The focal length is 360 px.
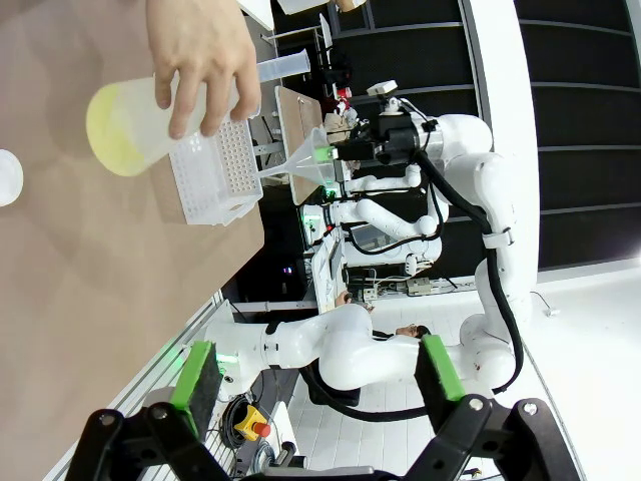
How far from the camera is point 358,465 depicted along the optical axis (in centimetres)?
243.6

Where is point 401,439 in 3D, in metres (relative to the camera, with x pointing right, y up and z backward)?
(0.657, -1.550, -2.601)

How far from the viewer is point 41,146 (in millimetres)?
293

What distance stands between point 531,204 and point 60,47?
478.6 cm

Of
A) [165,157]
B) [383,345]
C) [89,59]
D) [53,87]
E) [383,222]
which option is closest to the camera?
[53,87]

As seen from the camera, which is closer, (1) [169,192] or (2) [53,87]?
(2) [53,87]

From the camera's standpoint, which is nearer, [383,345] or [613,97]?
[383,345]

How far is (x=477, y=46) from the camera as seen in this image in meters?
3.70

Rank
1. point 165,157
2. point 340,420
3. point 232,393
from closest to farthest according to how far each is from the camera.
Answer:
point 165,157 < point 232,393 < point 340,420

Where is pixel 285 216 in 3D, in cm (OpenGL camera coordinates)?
(-17.9, 16.0, -191.2)

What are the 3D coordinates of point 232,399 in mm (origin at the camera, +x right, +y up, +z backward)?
(-235, -412, -906)

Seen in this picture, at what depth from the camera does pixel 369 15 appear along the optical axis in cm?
400.8

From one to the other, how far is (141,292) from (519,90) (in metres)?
4.63

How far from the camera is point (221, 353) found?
2.622 feet

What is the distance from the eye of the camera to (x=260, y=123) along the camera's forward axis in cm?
338.6

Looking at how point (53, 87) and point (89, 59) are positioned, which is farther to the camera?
point (89, 59)

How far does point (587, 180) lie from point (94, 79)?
5.32 meters

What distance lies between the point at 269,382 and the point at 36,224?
89.0 centimetres

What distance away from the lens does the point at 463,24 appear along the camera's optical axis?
12.347 ft

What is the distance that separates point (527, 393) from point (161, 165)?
3.28m

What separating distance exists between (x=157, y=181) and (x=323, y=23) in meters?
4.12

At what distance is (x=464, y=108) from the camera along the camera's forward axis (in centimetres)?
409.7

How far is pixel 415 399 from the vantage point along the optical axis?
3036mm
